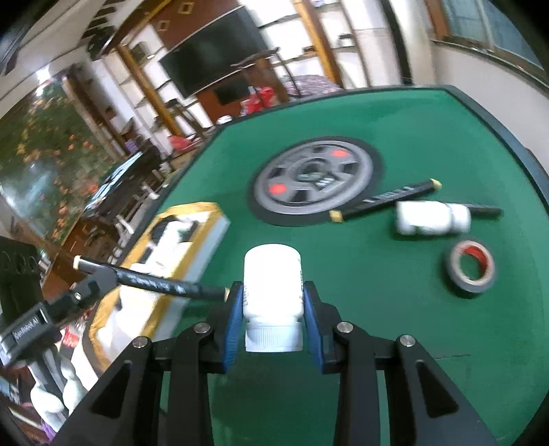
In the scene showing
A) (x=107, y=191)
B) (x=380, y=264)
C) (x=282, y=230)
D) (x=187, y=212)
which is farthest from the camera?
(x=107, y=191)

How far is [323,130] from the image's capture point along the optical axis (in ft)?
1.354

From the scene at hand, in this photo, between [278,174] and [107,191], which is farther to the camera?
[107,191]

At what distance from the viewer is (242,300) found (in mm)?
108

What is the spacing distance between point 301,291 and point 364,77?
2.281 metres

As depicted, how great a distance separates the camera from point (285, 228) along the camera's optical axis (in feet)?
0.904

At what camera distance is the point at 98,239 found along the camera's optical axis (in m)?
1.616

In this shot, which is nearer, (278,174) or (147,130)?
(278,174)

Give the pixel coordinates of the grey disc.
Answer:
(316,180)

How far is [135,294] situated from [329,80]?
2190 millimetres

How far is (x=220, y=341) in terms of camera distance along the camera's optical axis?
7.1 centimetres

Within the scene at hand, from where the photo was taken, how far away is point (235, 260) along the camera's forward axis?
10.82 inches

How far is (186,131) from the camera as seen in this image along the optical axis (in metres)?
2.627

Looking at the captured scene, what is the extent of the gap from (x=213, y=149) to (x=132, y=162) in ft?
4.848

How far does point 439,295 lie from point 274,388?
0.568 feet

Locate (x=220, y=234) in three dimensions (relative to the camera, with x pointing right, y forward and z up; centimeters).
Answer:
(-8.0, 31.3, -0.5)

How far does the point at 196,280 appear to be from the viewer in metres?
0.270

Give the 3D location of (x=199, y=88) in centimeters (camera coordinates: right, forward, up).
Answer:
(-86.1, 196.3, 167.6)

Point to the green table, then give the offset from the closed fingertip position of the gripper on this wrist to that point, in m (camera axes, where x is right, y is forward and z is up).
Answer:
[395,326], offset (0.105, 0.018, -0.046)
